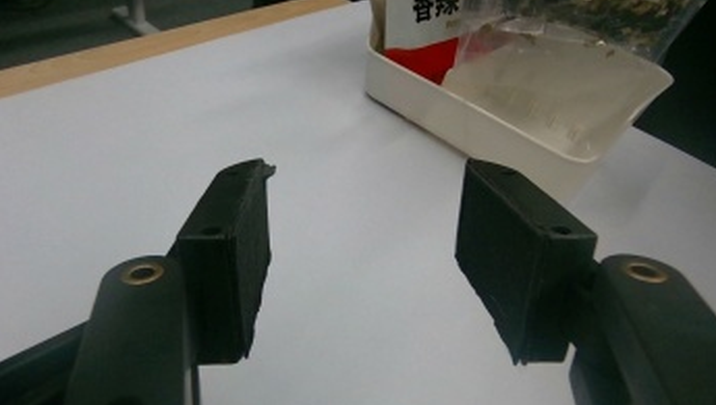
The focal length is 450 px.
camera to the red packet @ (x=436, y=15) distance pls 15.8 in
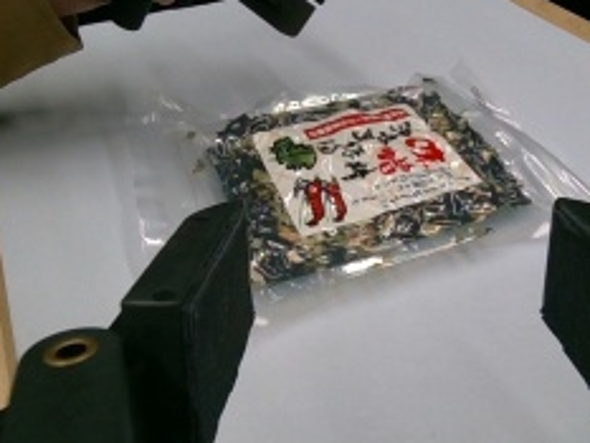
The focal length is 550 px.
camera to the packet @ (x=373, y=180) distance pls 13.3 in
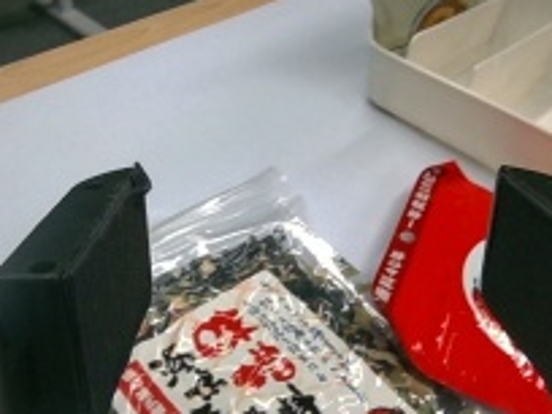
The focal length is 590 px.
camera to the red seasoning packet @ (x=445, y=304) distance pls 11.1 in
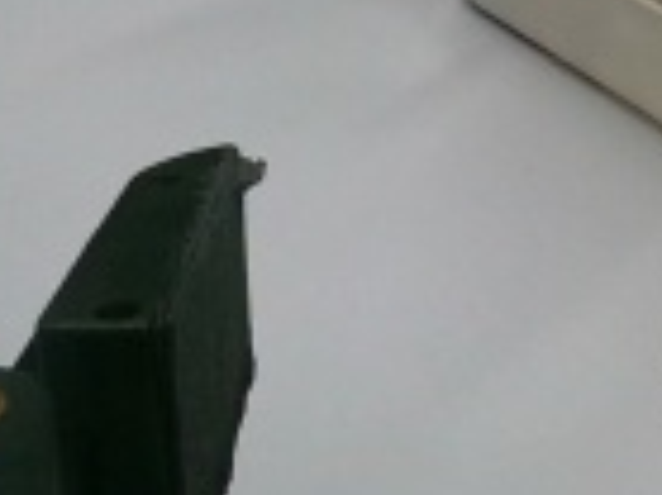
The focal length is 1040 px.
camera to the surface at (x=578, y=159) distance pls 15.0 in
